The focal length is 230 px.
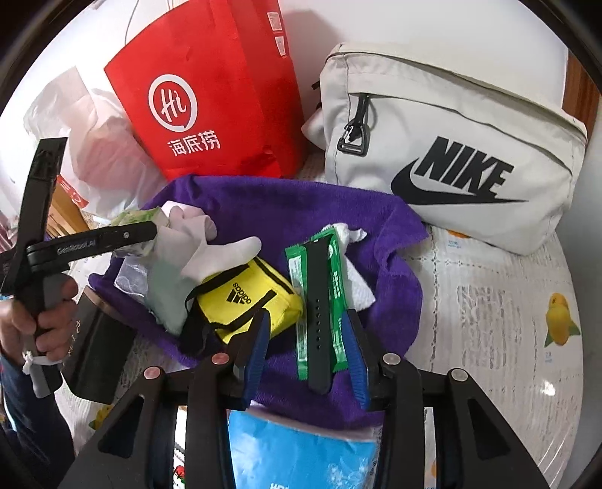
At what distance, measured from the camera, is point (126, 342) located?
195 millimetres

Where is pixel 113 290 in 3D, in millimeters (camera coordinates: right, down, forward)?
(-238, 42, 212)

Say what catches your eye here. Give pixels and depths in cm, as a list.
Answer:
- yellow pouch (245,301): 19.4 cm
- black watch strap (320,312): 18.0 cm
- grey nike bag (452,151): 15.8 cm
- green sachet (337,301): 18.1 cm
- bench (497,320): 15.7 cm

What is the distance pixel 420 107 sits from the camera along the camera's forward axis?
0.154 metres

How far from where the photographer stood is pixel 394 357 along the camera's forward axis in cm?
7.6

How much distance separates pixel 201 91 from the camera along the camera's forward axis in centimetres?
18.5

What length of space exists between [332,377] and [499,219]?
0.701ft

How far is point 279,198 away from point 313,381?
198 mm

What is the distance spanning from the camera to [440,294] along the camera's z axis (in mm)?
185

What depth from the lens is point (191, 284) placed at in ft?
0.623

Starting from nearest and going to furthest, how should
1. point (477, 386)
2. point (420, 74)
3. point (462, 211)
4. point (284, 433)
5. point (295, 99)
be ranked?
1. point (477, 386)
2. point (284, 433)
3. point (420, 74)
4. point (462, 211)
5. point (295, 99)

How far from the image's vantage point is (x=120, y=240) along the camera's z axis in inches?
5.89

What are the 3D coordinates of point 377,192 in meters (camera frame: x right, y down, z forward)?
(0.071, -0.063, 0.217)

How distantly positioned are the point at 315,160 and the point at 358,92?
0.515 feet

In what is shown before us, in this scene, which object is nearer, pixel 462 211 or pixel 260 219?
pixel 462 211

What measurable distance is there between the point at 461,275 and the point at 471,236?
0.053 m

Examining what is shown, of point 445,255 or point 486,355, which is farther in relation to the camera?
point 445,255

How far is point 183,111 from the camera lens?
20.8cm
